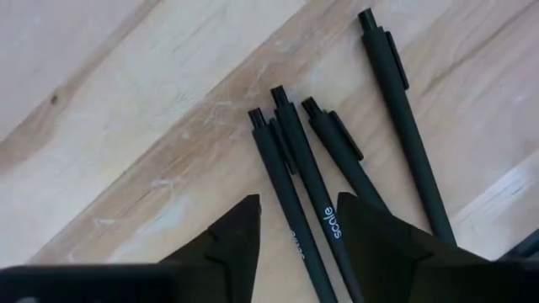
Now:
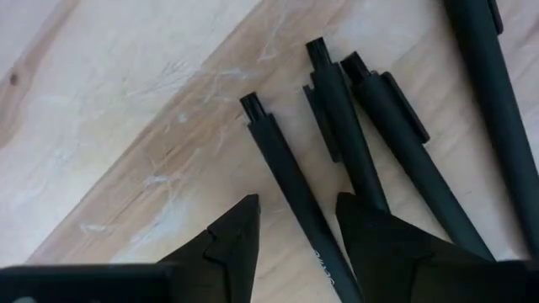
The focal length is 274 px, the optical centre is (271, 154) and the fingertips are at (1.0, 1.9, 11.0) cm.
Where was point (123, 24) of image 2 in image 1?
[147, 66]
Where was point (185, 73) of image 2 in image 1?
[191, 102]
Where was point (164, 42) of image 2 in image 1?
[176, 80]
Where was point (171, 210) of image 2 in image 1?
[172, 207]
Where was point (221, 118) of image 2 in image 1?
[216, 136]
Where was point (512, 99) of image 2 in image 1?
[416, 133]
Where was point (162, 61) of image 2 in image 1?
[173, 93]
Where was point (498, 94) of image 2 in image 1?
[408, 131]
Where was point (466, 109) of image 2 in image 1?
[389, 137]
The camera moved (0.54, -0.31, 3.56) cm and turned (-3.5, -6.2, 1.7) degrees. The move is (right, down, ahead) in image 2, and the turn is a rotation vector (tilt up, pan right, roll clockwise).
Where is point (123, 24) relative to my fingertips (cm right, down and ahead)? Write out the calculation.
Match in image 1: (147, 66)
Lens distortion: small
With the camera's turn undone = (147, 66) rotated by (3.5, 6.2, -1.7) degrees = (176, 55)
Disparity in x = 176 − 123 = 53 px
Pixels from centre = 176 − 271 = -95 px
Depth = (focal length × move right − pixels from centre × move ahead) ÷ disparity = (274 × 0.54 − (-95) × 3.56) ÷ 53 = (147.96 − (-338.2)) ÷ 53 = 486.16 ÷ 53 = 9.2 cm
Right of the camera = (x − centre x) × depth ÷ focal length = (123 − 271) × 9.2 ÷ 274 = -5.0 cm
Down from the camera = (y − centre y) × depth ÷ focal length = (24 − 154) × 9.2 ÷ 274 = -4.4 cm
Offset = (right, down, depth) − fingertips = (-5.0, -4.4, 9.2) − (1.0, 1.9, 11.0) = (-6.0, -6.3, -1.8) cm
Is that point where the fingertips would close? no
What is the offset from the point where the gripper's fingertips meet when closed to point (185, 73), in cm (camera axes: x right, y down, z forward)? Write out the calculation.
Match in image 1: (191, 102)
Lens distortion: small
With the camera's turn undone = (191, 102) rotated by (3.5, 6.2, -1.7) degrees = (220, 88)
Disparity in x = 220 − 185 = 35 px
Pixels from centre = 220 − 271 = -51 px
Depth = (focal length × move right − pixels from centre × move ahead) ÷ disparity = (274 × 0.54 − (-51) × 3.56) ÷ 35 = (147.96 − (-181.56)) ÷ 35 = 329.52 ÷ 35 = 9.4 cm
Right of the camera = (x − centre x) × depth ÷ focal length = (185 − 271) × 9.4 ÷ 274 = -3.0 cm
Down from the camera = (y − centre y) × depth ÷ focal length = (73 − 154) × 9.4 ÷ 274 = -2.8 cm
Offset = (right, down, depth) − fingertips = (-3.0, -2.8, 9.4) − (1.0, 1.9, 11.0) = (-4.0, -4.7, -1.6) cm
Is that point where the fingertips would close? no
